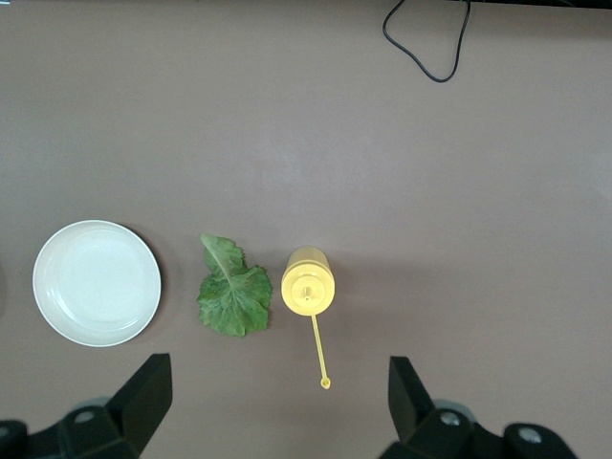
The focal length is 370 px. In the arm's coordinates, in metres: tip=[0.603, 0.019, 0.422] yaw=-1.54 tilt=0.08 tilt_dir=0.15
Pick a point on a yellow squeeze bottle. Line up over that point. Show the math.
Yellow squeeze bottle: pixel (309, 284)
Where the gripper would land: (299, 275)
Offset right in the image ≈ 0.012 m
Offset up in the image ≈ -0.008 m
Image right, in the arm's axes = (cos(yaw), sin(yaw)) = (cos(-1.54), sin(-1.54)) = (0.031, -1.000)
Image up, in the arm's axes = (-sin(yaw), cos(yaw)) = (1.000, 0.031)
Move = offset right × image right + offset up × image up = 0.012 × (0.031, -1.000) + (-0.008) × (1.000, 0.031) = (-0.008, -0.012) m
Target = tip + move = (0.603, 0.019) + (-0.008, -0.012) = (0.595, 0.007) m
Distance to move = √((-0.008)² + (-0.012)²) = 0.014 m
Lined up already (within 0.02 m)? 0.014 < 0.02, so yes
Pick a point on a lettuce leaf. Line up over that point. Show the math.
Lettuce leaf: pixel (234, 296)
Where the gripper would land: (299, 275)
Offset right in the image ≈ -0.104 m
Offset up in the image ≈ -0.056 m
Image right, in the arm's axes = (cos(yaw), sin(yaw)) = (cos(-1.54), sin(-1.54)) = (0.031, -1.000)
Image up, in the arm's axes = (-sin(yaw), cos(yaw)) = (1.000, 0.031)
Move = offset right × image right + offset up × image up = -0.104 × (0.031, -1.000) + (-0.056) × (1.000, 0.031) = (-0.059, 0.102) m
Target = tip + move = (0.603, 0.019) + (-0.059, 0.102) = (0.544, 0.121) m
Distance to move = √((-0.059)² + 0.102²) = 0.118 m
Lined up already (within 0.02 m)? 0.118 ≥ 0.02, so no
